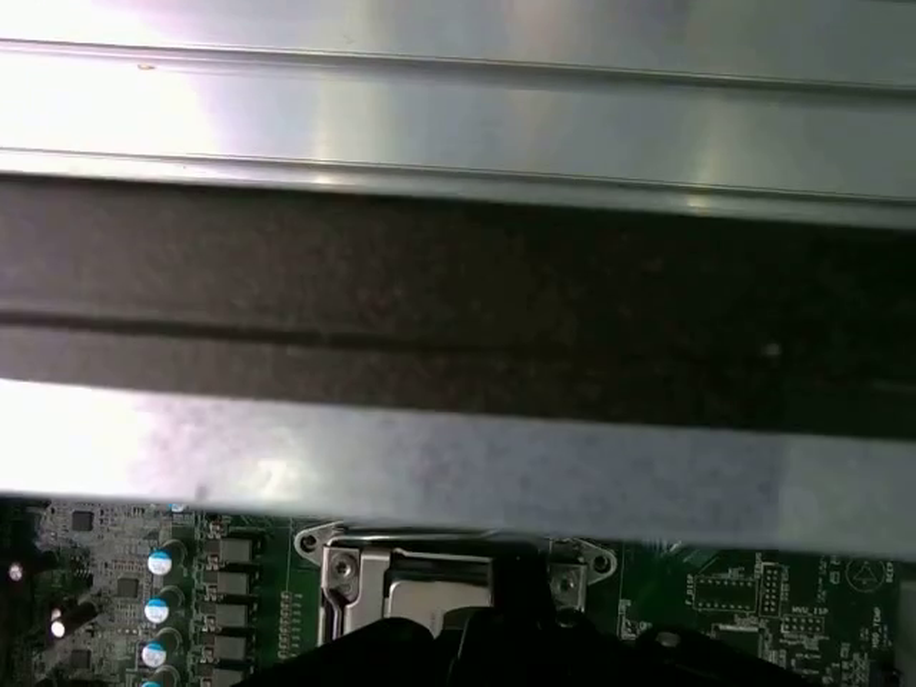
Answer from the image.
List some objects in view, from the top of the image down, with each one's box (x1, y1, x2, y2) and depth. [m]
- silver metal rail: [0, 0, 916, 226]; 0.197 m
- green motherboard: [0, 501, 903, 687]; 0.179 m

